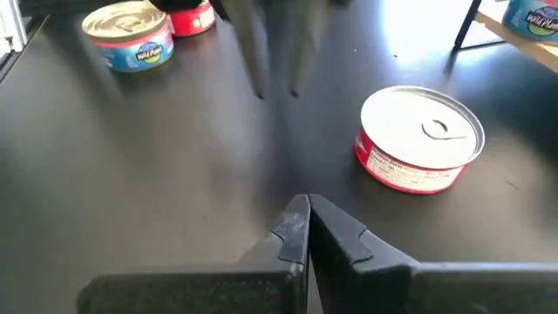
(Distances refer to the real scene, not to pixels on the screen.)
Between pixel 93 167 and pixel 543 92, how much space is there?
41.6 cm

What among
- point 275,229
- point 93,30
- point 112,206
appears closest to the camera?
point 275,229

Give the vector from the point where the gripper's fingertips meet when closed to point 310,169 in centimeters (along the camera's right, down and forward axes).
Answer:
(0.9, -0.9, 11.1)

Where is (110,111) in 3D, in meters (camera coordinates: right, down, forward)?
(-0.170, -0.045, 0.274)

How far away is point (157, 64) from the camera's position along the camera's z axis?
0.323m

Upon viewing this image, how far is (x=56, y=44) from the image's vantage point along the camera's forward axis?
367mm

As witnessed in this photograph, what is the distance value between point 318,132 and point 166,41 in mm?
212

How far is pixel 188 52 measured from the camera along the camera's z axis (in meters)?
0.344

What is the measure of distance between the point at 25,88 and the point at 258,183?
0.951 feet

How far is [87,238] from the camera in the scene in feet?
0.614

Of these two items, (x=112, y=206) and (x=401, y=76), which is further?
(x=401, y=76)

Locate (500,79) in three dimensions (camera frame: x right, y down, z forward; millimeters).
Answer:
(223, -81, 292)

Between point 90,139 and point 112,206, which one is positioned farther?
point 90,139

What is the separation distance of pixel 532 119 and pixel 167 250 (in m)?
0.317

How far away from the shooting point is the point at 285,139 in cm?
24.2

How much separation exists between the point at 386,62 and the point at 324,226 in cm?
28.9

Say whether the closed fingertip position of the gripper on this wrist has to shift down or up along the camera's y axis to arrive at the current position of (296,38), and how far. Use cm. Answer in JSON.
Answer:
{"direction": "up", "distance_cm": 8.3}

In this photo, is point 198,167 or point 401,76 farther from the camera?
point 401,76

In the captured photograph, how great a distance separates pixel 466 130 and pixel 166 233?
0.215 meters

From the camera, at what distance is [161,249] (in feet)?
0.593

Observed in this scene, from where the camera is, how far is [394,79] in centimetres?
29.7

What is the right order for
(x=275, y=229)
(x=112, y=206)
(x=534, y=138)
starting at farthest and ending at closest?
(x=534, y=138) > (x=112, y=206) > (x=275, y=229)

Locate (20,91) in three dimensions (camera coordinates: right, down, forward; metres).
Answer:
(-0.283, -0.071, 0.301)

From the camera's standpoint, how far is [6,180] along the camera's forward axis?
0.221 meters

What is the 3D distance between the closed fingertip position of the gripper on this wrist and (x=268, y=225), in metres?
0.088

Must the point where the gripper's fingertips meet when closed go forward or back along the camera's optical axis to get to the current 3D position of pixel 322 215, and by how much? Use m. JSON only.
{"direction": "back", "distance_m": 0.024}

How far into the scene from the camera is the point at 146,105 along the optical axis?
278 millimetres
